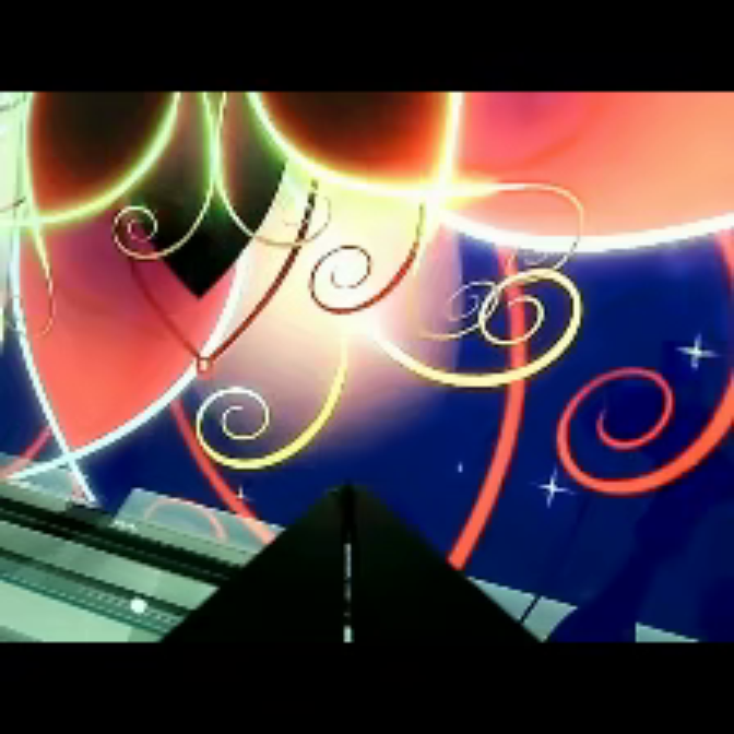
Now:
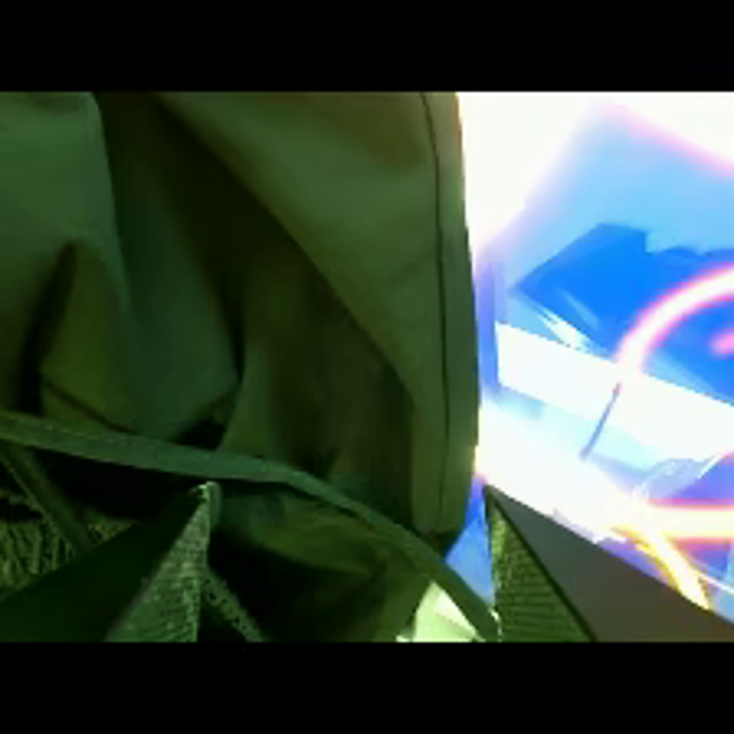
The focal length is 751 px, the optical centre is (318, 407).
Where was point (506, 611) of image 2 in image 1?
on the gripper
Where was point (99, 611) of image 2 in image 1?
on the gripper
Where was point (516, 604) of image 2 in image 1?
on the gripper
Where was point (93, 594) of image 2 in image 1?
on the gripper
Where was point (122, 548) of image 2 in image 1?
on the gripper
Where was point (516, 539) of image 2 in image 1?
on the gripper
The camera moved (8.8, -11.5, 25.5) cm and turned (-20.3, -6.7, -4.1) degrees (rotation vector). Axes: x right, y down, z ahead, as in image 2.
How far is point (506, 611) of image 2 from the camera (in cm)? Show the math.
In image 1: it moves with the camera, so can't triangulate
Depth: about 15.2 cm
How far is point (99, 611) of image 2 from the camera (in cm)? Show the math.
In image 1: it moves with the camera, so can't triangulate
Depth: about 10.9 cm
